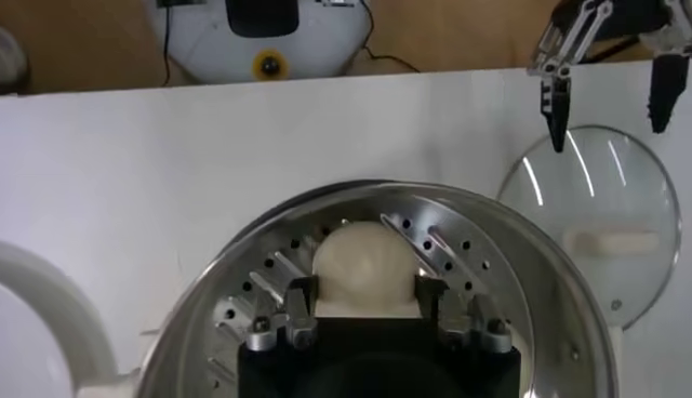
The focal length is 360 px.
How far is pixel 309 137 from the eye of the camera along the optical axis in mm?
402

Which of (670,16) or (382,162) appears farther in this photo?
(382,162)

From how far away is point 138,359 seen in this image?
15.03 inches

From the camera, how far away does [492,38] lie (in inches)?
46.78

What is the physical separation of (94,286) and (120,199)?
0.313 ft

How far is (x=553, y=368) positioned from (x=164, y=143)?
41.5cm

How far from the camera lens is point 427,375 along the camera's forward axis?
4.89 inches

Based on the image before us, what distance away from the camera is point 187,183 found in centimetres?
38.2

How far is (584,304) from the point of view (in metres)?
0.227

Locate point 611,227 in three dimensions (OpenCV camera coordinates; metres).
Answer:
(0.353, 0.037, 0.474)

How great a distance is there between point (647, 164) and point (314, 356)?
0.548 m

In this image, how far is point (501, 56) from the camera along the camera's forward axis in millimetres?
1195

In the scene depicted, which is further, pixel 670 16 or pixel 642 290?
pixel 642 290

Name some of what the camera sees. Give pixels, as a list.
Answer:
- bun (366,267)

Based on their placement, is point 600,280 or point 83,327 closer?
point 83,327

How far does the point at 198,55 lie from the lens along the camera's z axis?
0.844 m

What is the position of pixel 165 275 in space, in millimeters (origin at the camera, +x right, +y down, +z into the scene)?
(-200, 81, 382)

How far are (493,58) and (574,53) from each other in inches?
41.34
